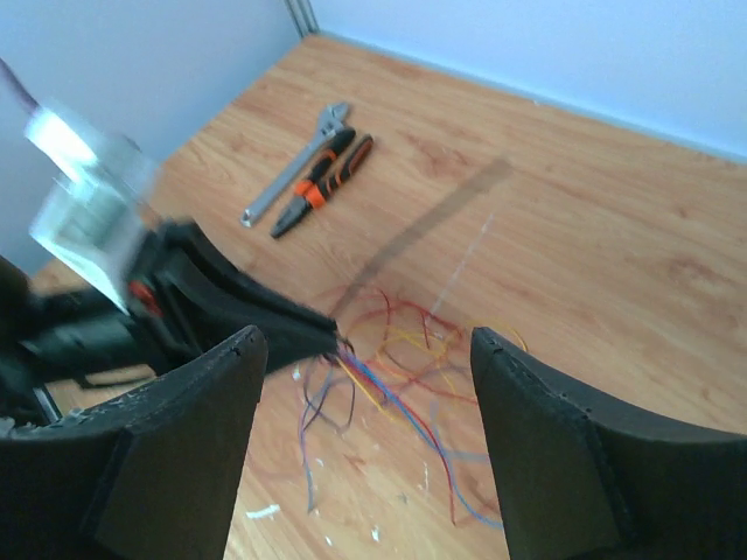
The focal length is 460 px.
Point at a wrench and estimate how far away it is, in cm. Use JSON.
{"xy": [330, 119], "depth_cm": 68.8}
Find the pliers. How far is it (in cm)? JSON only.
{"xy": [312, 193], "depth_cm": 60.8}
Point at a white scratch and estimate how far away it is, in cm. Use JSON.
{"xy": [486, 226], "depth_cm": 53.2}
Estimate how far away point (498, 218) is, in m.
0.533
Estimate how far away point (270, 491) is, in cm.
44.0
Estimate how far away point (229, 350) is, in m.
0.119
